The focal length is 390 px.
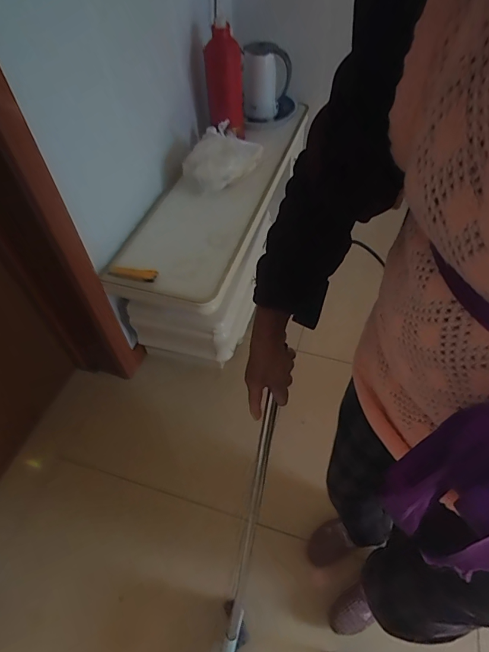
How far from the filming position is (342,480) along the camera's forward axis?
0.650 m

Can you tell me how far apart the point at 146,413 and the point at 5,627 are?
24.97 inches

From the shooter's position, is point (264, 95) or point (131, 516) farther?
point (264, 95)

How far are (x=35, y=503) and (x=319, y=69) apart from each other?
1.855 meters

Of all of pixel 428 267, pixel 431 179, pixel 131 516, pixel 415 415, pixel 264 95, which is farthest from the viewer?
pixel 264 95

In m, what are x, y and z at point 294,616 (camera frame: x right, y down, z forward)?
(0.120, 0.706, 0.937)

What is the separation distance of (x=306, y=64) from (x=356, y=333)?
1.071 m

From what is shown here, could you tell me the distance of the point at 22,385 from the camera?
1.207 m

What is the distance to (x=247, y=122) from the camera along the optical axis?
1.443 metres

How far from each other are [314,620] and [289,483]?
32.5 centimetres

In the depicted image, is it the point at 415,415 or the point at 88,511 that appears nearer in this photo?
the point at 415,415

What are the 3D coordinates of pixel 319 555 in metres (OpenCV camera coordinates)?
(0.197, 0.601, 1.015)

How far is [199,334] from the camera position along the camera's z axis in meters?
1.181

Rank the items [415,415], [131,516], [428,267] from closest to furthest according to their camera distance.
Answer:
[428,267] < [415,415] < [131,516]

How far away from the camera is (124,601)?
0.997 m

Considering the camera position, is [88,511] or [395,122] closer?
[395,122]

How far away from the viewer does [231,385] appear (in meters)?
1.356

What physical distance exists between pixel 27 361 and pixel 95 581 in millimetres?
650

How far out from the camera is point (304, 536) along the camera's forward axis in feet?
3.425

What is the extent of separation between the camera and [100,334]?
4.405ft

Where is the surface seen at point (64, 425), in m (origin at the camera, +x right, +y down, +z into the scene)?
(-0.585, 0.324, 1.280)

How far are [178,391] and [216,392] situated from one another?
5.18 inches

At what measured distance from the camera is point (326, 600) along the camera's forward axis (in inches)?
37.99
